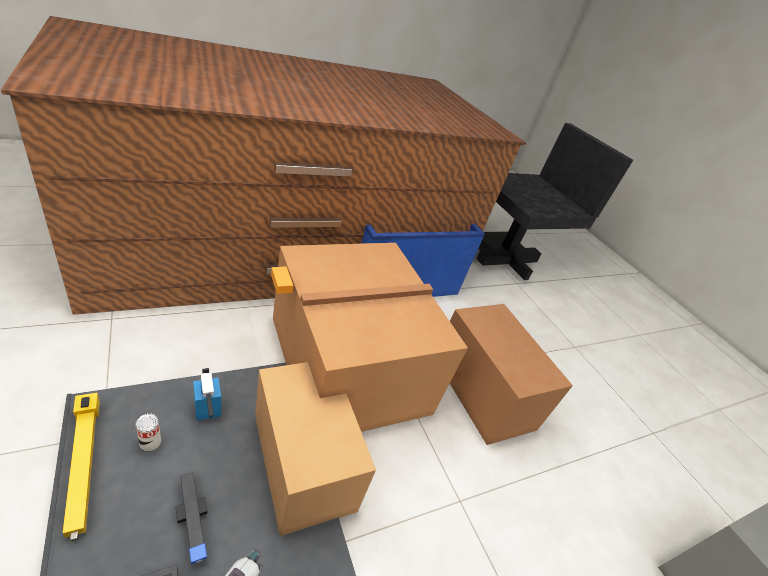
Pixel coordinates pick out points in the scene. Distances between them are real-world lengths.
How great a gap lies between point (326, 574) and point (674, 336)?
9.002 ft

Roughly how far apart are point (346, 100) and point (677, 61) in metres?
2.745

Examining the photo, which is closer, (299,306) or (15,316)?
(299,306)

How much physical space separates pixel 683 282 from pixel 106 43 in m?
3.906

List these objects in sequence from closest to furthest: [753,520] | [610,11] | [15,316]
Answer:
1. [753,520]
2. [15,316]
3. [610,11]

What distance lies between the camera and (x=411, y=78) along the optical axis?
276.4 cm

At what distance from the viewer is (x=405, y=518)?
5.114 ft

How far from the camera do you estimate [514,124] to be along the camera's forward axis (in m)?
4.397

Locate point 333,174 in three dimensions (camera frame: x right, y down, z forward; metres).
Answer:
(-0.224, -0.504, 1.902)

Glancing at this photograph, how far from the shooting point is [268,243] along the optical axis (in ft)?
6.726

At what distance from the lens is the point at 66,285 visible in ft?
5.919

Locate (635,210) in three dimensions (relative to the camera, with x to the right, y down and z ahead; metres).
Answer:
(2.094, -0.645, 3.565)

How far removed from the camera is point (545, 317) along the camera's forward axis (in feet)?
9.008

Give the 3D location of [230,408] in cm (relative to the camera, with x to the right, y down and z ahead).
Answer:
(-61.7, 48.5, 172.2)

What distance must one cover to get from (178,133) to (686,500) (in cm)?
262.1

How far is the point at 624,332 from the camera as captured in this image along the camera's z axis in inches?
111.25

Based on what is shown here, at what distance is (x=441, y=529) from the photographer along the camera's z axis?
1.558 metres

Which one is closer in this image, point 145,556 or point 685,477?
point 145,556

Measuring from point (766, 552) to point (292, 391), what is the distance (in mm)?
1619

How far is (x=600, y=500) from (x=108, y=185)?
234.3 cm

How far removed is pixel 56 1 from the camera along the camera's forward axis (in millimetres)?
2536

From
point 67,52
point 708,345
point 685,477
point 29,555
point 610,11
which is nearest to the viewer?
point 29,555

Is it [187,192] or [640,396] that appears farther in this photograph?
[640,396]
